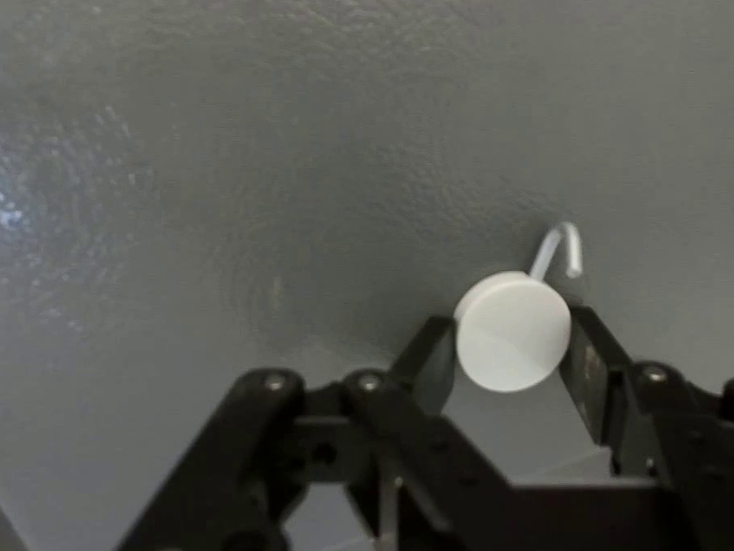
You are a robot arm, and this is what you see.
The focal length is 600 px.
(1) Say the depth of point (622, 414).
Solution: Point (622, 414) has a depth from the camera of 0.120 metres.
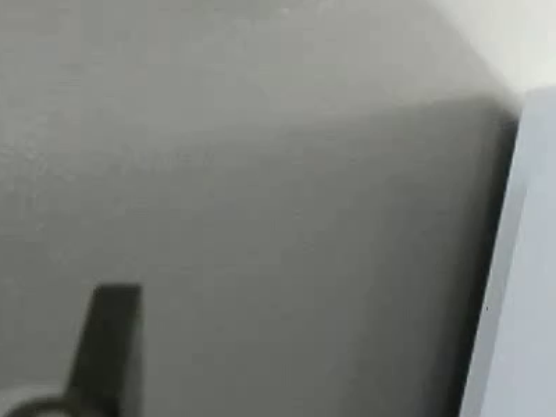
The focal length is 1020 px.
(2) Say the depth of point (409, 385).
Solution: Point (409, 385) has a depth from the camera of 0.376 metres.
